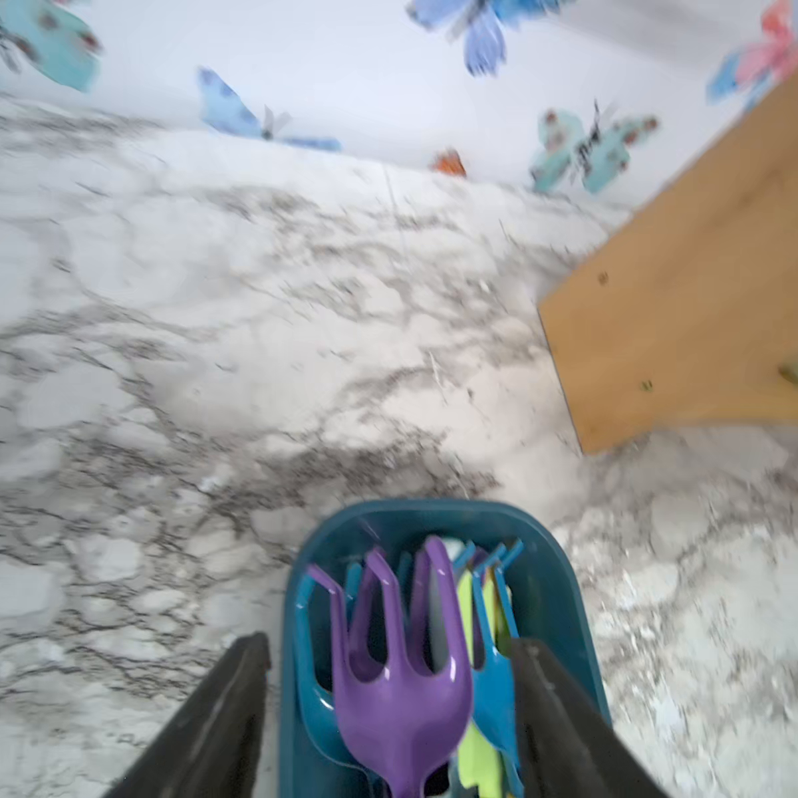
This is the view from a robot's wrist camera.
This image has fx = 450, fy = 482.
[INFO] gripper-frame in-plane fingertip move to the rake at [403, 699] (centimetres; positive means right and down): [0.9, 11.2]
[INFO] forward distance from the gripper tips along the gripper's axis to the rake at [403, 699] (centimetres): 6.2
